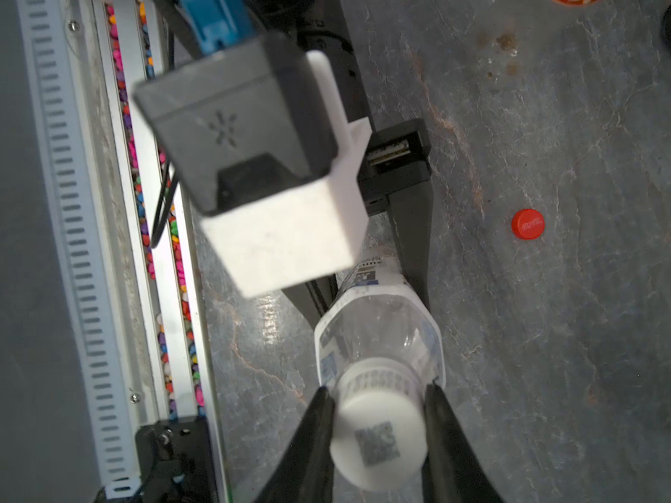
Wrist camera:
Would a stick that only spans the distance from the camera to the white cap at x=376, y=440 be long enough to touch the red cap at x=528, y=223 from the camera? no
With zero at the image's left edge, would a horizontal ruler reading at the white cap at x=376, y=440 exceed one at the red cap at x=528, y=223? no
When the white cap at x=376, y=440 and the red cap at x=528, y=223 are slid together sideways, which edge of the red cap at x=528, y=223 makes contact, right or left? left
